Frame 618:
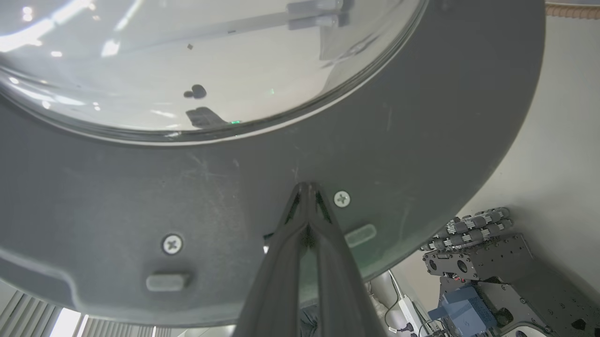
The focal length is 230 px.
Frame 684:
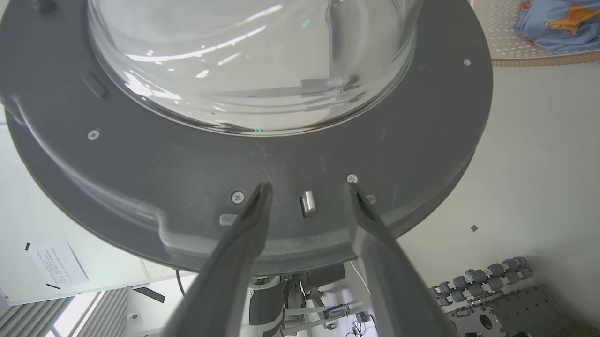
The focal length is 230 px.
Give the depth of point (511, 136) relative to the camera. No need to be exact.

~18 inches

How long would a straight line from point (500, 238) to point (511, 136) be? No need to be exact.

~9 inches

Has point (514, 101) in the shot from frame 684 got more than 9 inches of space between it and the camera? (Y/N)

Y

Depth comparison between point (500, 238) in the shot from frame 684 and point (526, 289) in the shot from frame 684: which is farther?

point (500, 238) in the shot from frame 684

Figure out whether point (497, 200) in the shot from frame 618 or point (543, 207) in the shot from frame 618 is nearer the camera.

point (543, 207) in the shot from frame 618

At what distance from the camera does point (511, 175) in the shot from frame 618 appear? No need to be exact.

~18 inches

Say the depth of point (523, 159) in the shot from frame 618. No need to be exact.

~17 inches

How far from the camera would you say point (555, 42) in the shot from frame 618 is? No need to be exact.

~14 inches

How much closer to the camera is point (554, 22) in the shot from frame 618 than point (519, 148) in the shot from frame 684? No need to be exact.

4 inches

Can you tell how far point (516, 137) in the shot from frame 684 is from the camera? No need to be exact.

~18 inches

